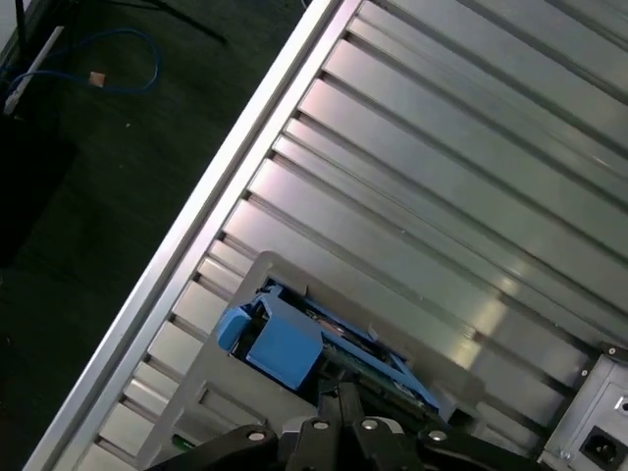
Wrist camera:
**Question:** Could you work out the distance between pixel [375, 175] and pixel [358, 130]?
A: 163 mm
B: 19 mm
C: 80 mm
D: 40 mm
**Answer:** D

**Question:** Report the depth value at pixel [603, 29].
A: 85 mm
B: 326 mm
C: 166 mm
D: 43 mm
**Answer:** B

**Question:** How far is pixel [375, 175] from me, looking through this camera?
A: 324 mm
B: 179 mm
C: 587 mm
**Answer:** A

**Question:** Guess how far pixel [416, 194] is from the lens.
A: 324 mm
B: 626 mm
C: 168 mm
D: 1210 mm
**Answer:** A

**Question:** Tell me which of pixel [56, 229] and pixel [123, 323] sits nearer to the lens.
A: pixel [123, 323]
B: pixel [56, 229]
**Answer:** A

**Question:** From where this photo was taken, how far away is pixel [555, 262]?
A: 216 mm
B: 488 mm
C: 325 mm
D: 732 mm
**Answer:** C

**Question:** Quick check: how far is pixel [56, 229] from pixel [416, 194]?
A: 1138 mm
B: 662 mm
C: 1956 mm
**Answer:** A

**Question:** Give the depth of pixel [358, 130] relative to the camera.
A: 324 mm
B: 700 mm
**Answer:** A

